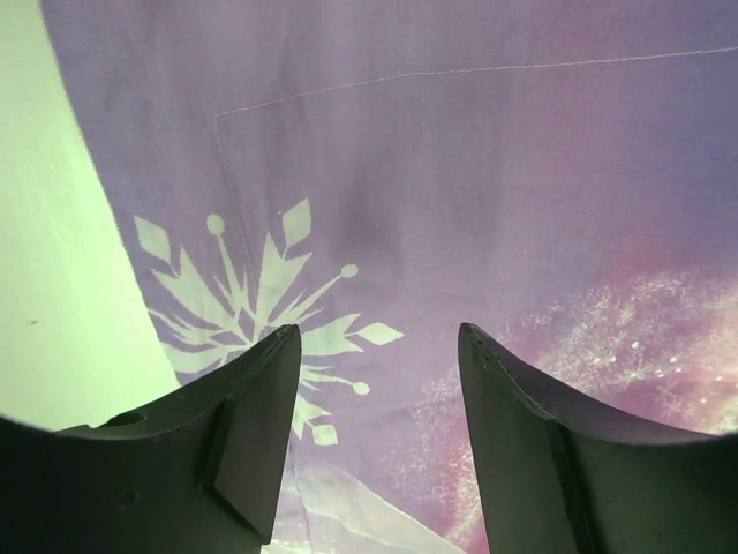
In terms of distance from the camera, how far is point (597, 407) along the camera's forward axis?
0.081 metres

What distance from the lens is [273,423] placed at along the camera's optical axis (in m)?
0.115

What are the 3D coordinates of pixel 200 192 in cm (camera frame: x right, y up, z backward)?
(-6.3, 3.1, -16.2)

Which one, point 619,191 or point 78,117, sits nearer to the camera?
point 78,117

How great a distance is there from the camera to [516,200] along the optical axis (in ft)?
0.568

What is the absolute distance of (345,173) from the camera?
164 mm

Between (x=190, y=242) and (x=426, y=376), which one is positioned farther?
(x=426, y=376)

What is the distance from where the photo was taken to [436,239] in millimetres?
178

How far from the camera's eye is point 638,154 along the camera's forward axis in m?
0.168

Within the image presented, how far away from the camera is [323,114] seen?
0.154 metres

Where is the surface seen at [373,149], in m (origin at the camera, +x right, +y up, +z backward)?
(-0.001, 0.046, -0.161)

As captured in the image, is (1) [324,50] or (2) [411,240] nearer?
(1) [324,50]

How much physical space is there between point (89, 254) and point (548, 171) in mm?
177

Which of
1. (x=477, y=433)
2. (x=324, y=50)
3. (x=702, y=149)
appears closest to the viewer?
(x=477, y=433)

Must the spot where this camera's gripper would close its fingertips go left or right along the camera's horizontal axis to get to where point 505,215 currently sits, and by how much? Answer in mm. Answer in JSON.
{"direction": "right", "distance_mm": 50}

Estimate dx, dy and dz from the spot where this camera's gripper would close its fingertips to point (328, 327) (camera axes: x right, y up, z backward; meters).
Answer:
(-0.021, -0.002, -0.042)

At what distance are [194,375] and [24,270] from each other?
7.6 cm

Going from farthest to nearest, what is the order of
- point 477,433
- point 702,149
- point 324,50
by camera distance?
point 702,149 → point 324,50 → point 477,433

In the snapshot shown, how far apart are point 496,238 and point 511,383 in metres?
0.096

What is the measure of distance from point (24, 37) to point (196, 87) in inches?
2.04

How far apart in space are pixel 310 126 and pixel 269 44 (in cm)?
2.8

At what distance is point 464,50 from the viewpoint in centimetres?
14.9

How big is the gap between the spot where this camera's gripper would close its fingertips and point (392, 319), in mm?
44

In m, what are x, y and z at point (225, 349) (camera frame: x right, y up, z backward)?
(-0.064, -0.030, -0.192)

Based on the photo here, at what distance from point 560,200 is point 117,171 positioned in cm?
16.4

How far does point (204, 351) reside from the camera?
19.2 cm

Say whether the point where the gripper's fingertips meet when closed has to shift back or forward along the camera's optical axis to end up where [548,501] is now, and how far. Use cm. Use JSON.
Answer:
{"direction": "back", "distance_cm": 7.9}
